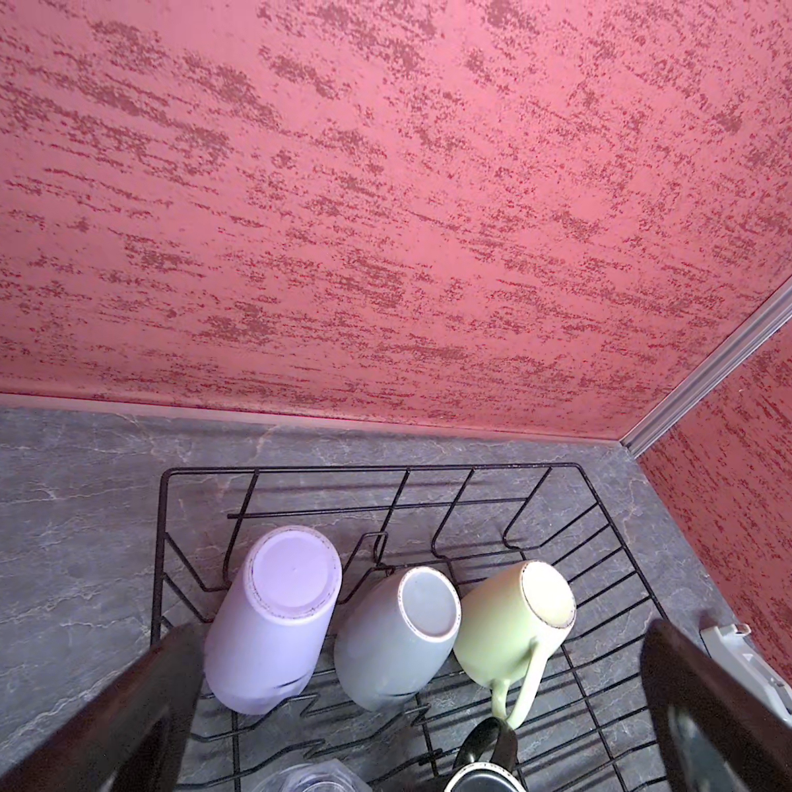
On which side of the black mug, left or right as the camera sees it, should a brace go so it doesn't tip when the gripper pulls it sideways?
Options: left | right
left

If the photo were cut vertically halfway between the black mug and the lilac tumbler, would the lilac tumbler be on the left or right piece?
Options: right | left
left

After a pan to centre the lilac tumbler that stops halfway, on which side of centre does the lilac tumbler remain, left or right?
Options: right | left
left

